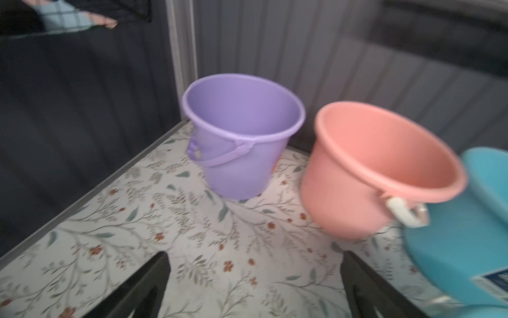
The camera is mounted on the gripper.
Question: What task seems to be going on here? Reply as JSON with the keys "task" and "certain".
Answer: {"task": "possibly sorting or dropping items into containers", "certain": false}

Question: Is the purple bucket at (242, 138) rightward of where the gripper currently is? Format: JSON
Answer: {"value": false}

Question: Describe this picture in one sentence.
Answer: Purple, pink and teal buckets stand on a pale surface with a floral pattern, in front of dark grey panels, with the dark tips of a gripper at the bottom edge.

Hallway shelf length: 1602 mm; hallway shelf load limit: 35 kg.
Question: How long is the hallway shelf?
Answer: The hallway shelf is 1602 mm long.

